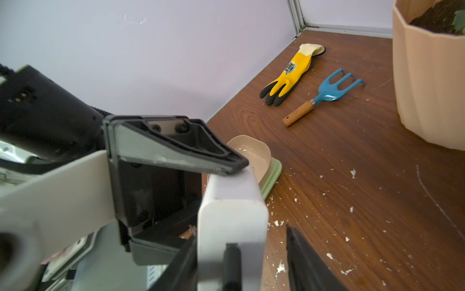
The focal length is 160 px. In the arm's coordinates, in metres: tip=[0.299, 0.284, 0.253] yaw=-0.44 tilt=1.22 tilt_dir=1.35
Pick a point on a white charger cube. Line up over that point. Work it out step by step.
White charger cube: pixel (231, 216)
Spot straight below the gripper: (241, 239)
Offset right in the image ≈ 0.017 m, ignoring height (the point only appears left of the landing spot because of the viewpoint)
Offset up in the image ≈ -0.001 m
Image right, in the arm's axes = (cos(yaw), sin(yaw)) = (cos(-0.44), sin(-0.44)) = (0.905, -0.426)
Image up, in the arm's axes = (-sin(yaw), cos(yaw)) = (0.426, 0.905)
Move = offset right × image right + offset up × image up = 0.017 × (0.905, -0.426) + (-0.001) × (0.426, 0.905) = (0.015, -0.008) m
Goal = tip + move = (0.299, 0.284) + (0.015, -0.008) = (0.314, 0.276) m
Length of the move = √(0.015² + (-0.008)²) = 0.017 m
Lined up before the move (within 0.02 m)? 0.017 < 0.02, so yes
